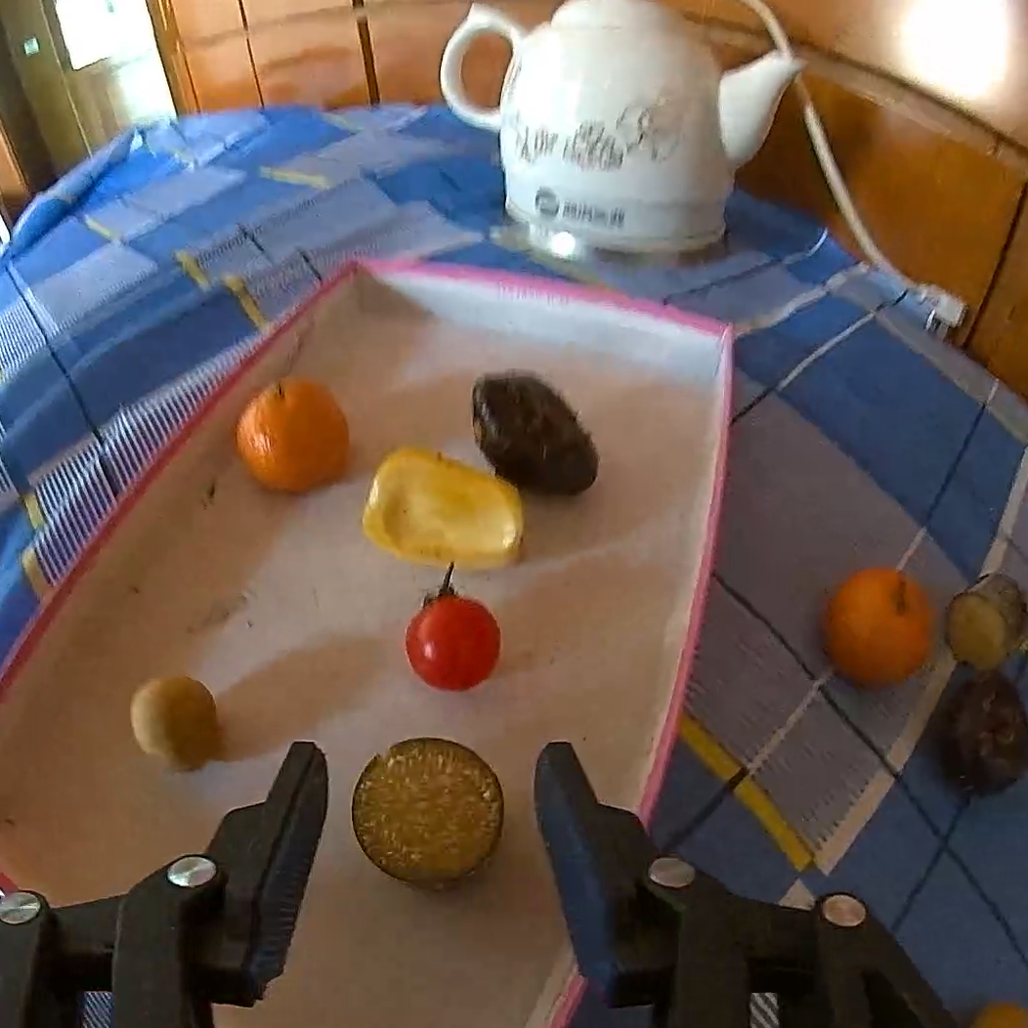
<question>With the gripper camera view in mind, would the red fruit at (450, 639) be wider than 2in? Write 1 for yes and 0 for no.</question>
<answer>0</answer>
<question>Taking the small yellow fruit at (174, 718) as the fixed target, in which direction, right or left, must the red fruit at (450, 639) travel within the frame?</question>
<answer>Left</answer>
